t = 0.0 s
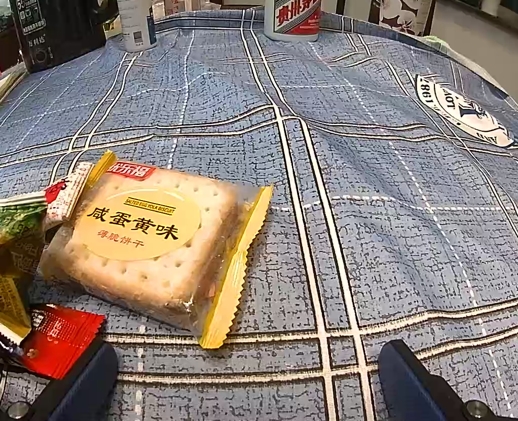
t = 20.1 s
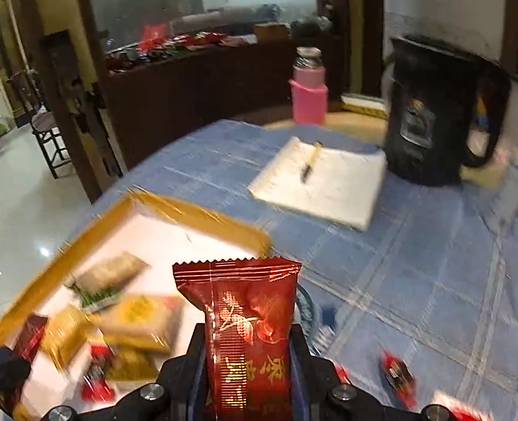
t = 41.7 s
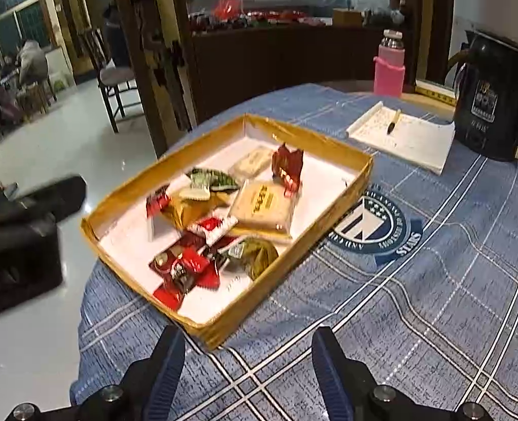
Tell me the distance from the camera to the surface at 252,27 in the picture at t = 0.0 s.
about 41.0cm
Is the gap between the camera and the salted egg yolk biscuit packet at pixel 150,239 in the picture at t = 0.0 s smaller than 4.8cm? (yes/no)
no
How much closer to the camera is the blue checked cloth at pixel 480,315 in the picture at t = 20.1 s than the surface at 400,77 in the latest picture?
41.9cm
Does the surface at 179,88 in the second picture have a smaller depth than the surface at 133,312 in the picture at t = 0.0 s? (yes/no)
no
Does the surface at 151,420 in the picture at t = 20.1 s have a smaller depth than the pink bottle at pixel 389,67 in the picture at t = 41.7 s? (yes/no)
yes
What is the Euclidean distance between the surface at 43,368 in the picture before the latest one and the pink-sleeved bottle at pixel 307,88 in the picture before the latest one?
about 70.2cm
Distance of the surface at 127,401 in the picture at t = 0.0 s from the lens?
about 9.0cm
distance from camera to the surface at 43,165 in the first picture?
about 18.7cm
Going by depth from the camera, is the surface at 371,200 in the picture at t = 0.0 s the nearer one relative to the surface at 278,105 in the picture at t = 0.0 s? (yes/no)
yes
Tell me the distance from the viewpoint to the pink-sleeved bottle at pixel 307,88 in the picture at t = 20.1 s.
about 66.5cm
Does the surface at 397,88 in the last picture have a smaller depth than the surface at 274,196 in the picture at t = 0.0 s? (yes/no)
no
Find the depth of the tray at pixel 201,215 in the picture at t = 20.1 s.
about 38.5cm
